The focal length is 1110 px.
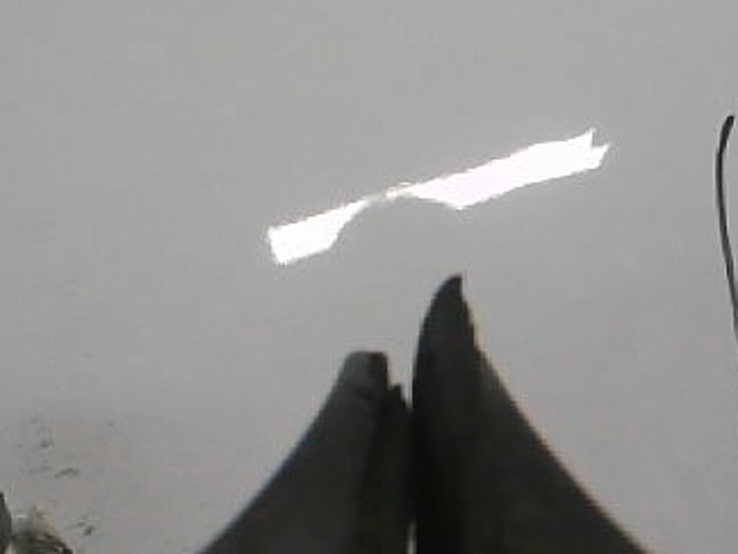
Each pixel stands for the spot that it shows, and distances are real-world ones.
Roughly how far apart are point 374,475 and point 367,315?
0.903 ft

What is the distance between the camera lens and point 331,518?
8.8 cm

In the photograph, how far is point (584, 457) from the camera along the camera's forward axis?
0.379 meters

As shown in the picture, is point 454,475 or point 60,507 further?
point 60,507

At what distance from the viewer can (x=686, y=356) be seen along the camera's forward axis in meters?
0.384

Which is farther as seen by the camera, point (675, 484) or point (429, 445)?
point (675, 484)

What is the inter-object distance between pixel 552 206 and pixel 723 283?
0.216 feet

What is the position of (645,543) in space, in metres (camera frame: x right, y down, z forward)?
(0.092, 0.088, 0.378)

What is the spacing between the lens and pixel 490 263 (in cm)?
38.0

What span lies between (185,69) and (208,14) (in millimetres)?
21

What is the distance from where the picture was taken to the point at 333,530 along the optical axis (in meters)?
0.086

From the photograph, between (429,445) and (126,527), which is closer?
(429,445)

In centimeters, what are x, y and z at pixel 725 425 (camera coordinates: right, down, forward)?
(12.2, 5.0, 38.3)

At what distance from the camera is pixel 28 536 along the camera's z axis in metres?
0.348

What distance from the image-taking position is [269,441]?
370 mm

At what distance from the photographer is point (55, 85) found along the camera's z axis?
36.8cm

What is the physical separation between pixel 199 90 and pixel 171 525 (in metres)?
0.140

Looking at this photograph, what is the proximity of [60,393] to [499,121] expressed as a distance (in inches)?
6.67

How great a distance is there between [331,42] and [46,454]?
0.162 meters

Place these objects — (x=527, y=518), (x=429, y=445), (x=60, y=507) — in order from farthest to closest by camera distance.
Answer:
(x=60, y=507)
(x=429, y=445)
(x=527, y=518)

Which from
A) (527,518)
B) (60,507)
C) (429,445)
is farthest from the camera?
(60,507)

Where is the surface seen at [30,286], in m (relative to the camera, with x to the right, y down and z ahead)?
(-0.107, 0.002, 0.364)

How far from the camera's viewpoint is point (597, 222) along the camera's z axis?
1.262ft
